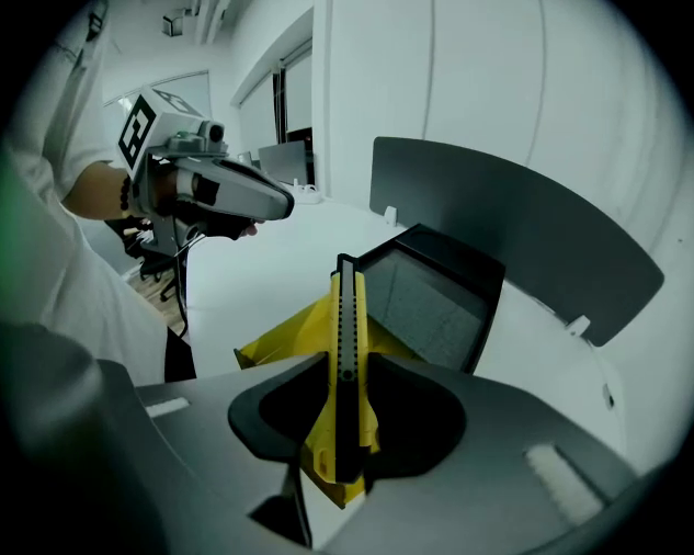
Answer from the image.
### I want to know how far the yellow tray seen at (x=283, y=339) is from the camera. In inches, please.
Approximately 8.5 inches.

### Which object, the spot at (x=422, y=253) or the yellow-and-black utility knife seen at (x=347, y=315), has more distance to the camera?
The spot at (x=422, y=253).

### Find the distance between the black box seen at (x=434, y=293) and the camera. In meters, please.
Approximately 0.223 meters.

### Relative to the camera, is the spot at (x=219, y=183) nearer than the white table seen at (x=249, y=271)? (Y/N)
Y.

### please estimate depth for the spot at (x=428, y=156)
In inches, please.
Approximately 12.4 inches.

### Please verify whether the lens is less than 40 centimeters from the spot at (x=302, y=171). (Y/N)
N.

